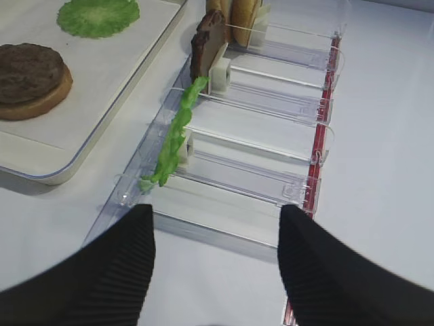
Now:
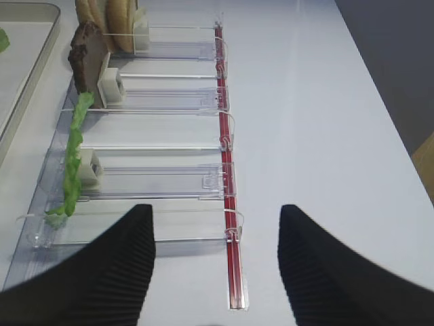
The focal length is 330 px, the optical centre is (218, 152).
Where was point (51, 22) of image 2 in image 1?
[179, 4]
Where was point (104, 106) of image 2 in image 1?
[208, 93]
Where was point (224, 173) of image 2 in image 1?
[307, 187]
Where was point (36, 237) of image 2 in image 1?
[124, 196]
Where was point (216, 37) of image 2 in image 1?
[333, 47]
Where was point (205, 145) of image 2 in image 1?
[295, 154]
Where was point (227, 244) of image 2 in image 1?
hidden
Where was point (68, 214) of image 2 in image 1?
[160, 184]
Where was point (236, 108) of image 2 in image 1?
[336, 124]
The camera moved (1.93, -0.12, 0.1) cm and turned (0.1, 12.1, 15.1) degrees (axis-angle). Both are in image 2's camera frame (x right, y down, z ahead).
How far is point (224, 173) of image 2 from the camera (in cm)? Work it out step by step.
Match in image 1: (307, 187)
Lens distortion: small
Without the rotation = (307, 187) rotated by (-0.1, -12.1, -15.1) degrees = (242, 172)
Parallax in x = 242 - 224 = 18 px
Pixels from centre = 242 - 218 = 24 px
Depth = (focal length * move right - pixels from centre * move ahead) / parallax = (330 * 1.93 - 24 * 0.1) / 18 = (636.9 - 2.4) / 18 = 634.5 / 18 = 35.2 cm
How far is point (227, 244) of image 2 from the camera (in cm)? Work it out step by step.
Match in image 1: hidden, so can't triangulate
Depth ~ 29.9 cm
